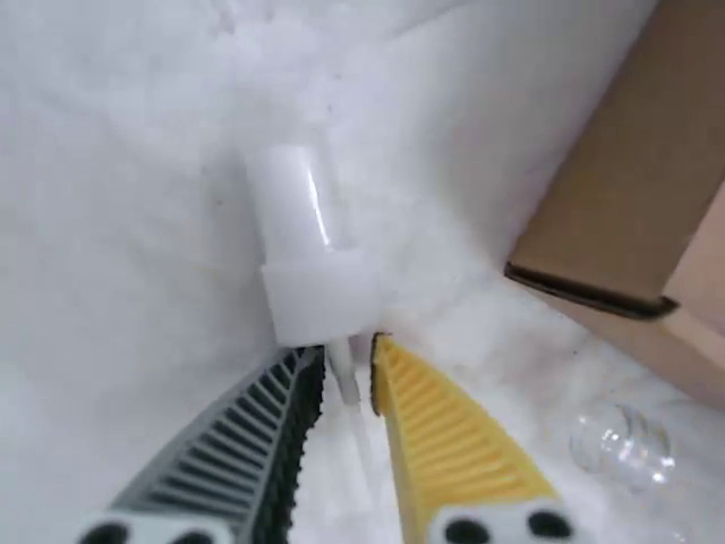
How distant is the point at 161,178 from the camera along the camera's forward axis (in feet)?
0.391

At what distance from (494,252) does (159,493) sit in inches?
3.96

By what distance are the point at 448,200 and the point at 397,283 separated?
0.026 meters

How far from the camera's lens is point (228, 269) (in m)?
0.124

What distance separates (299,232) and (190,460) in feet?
0.168

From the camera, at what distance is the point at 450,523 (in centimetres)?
7.6

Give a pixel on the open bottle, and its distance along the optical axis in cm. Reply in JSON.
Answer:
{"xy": [621, 444], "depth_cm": 15.7}

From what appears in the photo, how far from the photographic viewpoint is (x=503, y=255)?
143 millimetres

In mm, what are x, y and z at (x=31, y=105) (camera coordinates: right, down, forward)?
(-73, -36, 111)

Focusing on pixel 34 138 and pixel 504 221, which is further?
pixel 504 221

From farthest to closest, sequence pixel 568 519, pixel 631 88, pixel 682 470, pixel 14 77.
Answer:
1. pixel 682 470
2. pixel 631 88
3. pixel 14 77
4. pixel 568 519

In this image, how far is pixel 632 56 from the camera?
14.3 centimetres

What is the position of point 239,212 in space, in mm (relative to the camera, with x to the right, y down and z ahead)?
(-30, -15, 124)

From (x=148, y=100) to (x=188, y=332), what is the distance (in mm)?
55

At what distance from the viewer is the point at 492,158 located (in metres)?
0.139

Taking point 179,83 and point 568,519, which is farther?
point 179,83

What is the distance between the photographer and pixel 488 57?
0.136m

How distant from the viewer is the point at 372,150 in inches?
5.15
